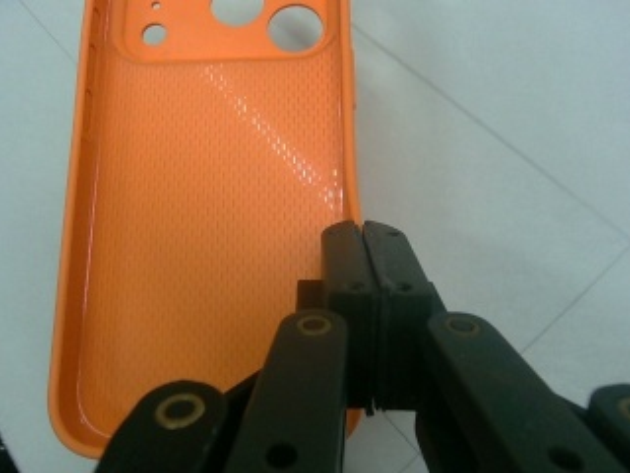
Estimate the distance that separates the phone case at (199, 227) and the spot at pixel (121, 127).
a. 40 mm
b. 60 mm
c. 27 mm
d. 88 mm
a
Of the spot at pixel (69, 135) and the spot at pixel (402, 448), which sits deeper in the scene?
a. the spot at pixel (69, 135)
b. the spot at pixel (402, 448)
a
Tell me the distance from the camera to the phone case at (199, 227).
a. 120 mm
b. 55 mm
a
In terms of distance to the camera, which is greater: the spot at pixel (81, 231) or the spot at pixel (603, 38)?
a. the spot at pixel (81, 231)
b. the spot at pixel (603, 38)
b
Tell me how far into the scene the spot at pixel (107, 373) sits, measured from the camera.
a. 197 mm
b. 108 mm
b
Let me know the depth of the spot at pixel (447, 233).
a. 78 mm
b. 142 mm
b
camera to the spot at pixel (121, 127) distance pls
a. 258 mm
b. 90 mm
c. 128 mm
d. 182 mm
c
